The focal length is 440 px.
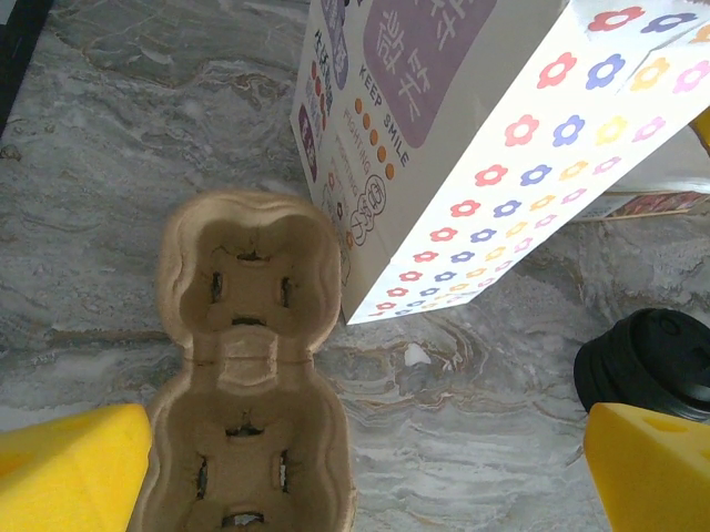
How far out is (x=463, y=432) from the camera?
1.059ft

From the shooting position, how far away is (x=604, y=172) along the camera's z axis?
0.694 feet

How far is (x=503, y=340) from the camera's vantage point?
0.369 meters

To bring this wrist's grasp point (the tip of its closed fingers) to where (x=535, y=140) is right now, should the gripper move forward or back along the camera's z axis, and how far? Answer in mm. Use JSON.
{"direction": "forward", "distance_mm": 74}

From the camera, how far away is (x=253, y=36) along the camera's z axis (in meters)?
0.454

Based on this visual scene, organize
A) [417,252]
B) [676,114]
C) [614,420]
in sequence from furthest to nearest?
[417,252] → [676,114] → [614,420]

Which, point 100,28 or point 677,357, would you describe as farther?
point 100,28

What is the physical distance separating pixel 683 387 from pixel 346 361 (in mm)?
242

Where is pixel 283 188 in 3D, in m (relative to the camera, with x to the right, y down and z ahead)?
(-0.066, -0.067, 0.376)

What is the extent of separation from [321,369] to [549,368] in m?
0.198

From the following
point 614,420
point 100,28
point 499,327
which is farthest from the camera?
point 100,28

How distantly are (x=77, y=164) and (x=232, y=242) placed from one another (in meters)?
0.152

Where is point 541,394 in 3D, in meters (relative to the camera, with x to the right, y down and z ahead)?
(0.149, 0.105, 0.356)

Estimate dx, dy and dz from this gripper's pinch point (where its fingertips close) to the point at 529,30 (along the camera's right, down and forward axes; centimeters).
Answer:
(4.8, -10.4, 3.4)

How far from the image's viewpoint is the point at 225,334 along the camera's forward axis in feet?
0.793

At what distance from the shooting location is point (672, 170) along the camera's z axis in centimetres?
48.2

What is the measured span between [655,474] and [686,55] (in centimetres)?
13.9

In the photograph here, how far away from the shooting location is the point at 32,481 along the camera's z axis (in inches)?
2.47

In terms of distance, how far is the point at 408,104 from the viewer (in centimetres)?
19.4

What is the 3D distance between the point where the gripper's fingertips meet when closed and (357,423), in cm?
22.4

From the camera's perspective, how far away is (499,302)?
0.387 m

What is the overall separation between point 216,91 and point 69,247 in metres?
0.195

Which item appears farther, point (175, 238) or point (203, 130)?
point (203, 130)

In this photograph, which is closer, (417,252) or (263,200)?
(417,252)

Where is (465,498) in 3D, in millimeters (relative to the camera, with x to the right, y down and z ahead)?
(73, 162, 302)

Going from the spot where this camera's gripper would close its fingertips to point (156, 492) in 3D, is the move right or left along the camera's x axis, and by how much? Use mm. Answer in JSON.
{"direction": "left", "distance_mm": 99}

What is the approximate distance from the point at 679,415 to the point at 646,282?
180 mm
